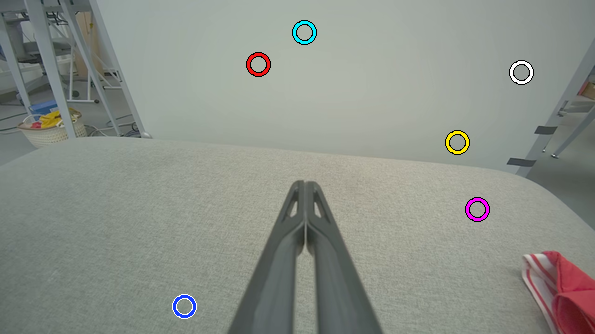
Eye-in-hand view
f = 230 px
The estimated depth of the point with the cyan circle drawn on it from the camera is fifty-three centimetres.
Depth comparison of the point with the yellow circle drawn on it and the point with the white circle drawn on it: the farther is the point with the yellow circle drawn on it.
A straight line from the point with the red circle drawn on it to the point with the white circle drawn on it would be sixty centimetres long.
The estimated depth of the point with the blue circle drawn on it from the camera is twenty centimetres.
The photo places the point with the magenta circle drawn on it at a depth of thirty-one centimetres.
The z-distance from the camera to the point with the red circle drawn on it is fifty-nine centimetres.
